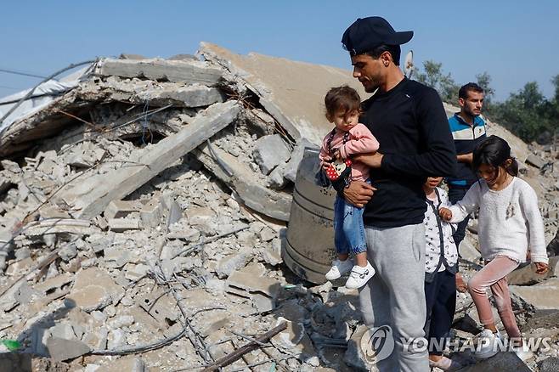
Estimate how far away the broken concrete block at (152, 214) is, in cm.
550.4
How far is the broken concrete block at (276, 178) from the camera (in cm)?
559.8
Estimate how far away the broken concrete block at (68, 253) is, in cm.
503.1
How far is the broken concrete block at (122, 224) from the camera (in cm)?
535.2
